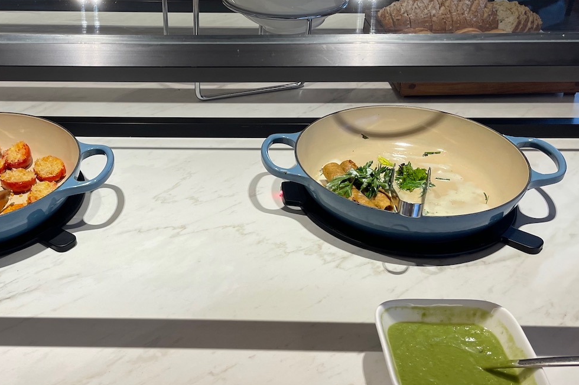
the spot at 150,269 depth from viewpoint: 1.4 m
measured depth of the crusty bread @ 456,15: 1.2 m
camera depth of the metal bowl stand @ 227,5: 1.2 m
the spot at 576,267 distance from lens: 1.4 m
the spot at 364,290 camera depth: 1.3 m
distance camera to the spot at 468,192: 1.4 m
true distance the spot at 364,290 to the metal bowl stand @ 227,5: 0.5 m
